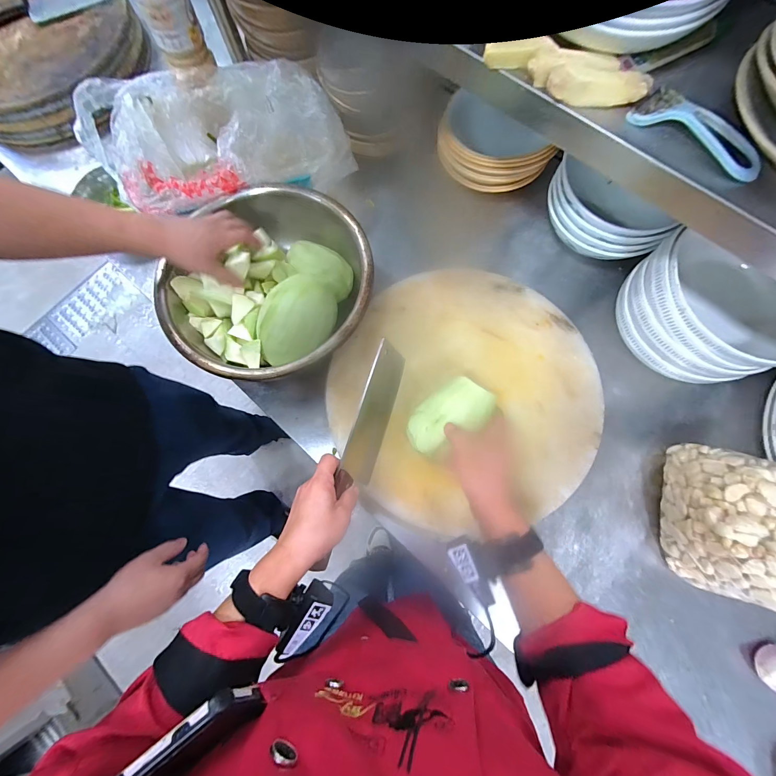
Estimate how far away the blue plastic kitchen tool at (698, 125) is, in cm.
35.9
